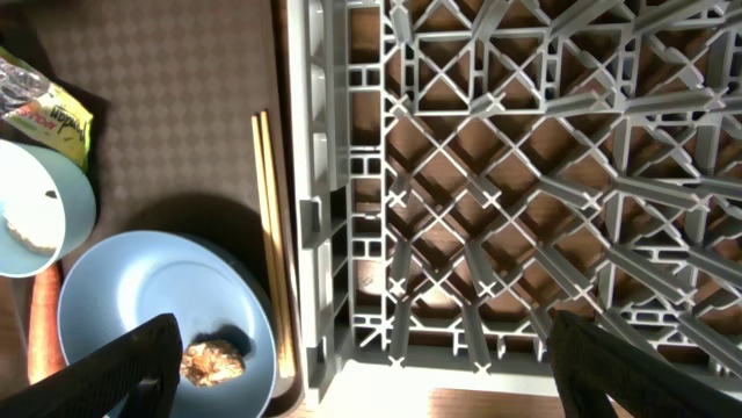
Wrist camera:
The gap between the jaw tips and the light-blue cup at pixel column 29, row 161 is about 0.394 m.
Measured left/right from the fingertips, the plate at pixel column 151, row 273 sits 0.206 m left.
Along where the gripper points, the separation between its tips and the plate at pixel column 151, row 273 is 0.222 m.
